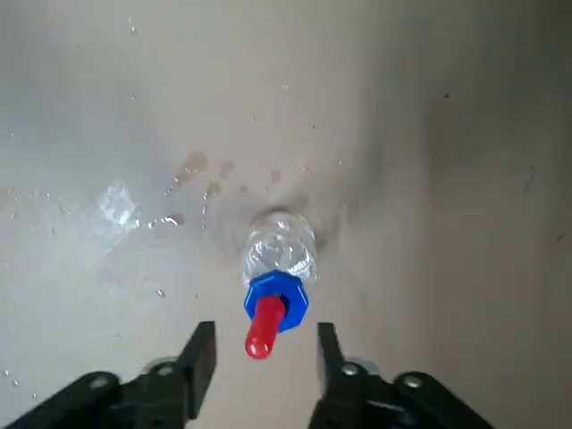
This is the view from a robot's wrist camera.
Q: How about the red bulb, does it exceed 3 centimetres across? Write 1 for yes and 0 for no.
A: 0
